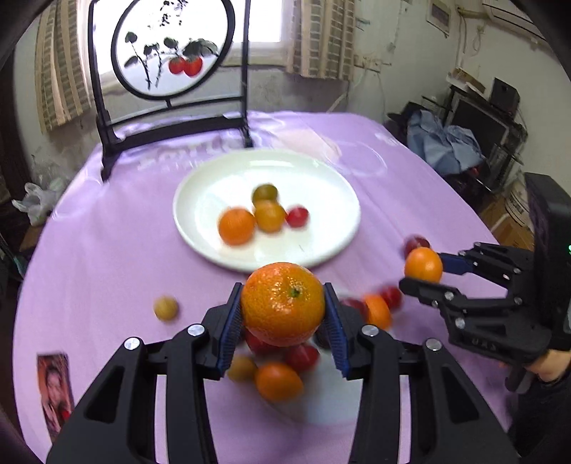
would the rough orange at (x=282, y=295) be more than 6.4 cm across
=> No
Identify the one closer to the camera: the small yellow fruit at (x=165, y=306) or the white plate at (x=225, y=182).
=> Going with the small yellow fruit.
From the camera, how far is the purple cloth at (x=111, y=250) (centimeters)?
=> Maybe 24.3 cm.
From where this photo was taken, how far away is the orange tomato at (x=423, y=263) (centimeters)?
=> I'd estimate 15.5 cm.
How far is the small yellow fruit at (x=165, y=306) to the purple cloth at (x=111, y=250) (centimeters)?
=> Looks like 14.5 cm.
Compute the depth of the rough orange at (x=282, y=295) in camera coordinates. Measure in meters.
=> I'd estimate 0.095 m.
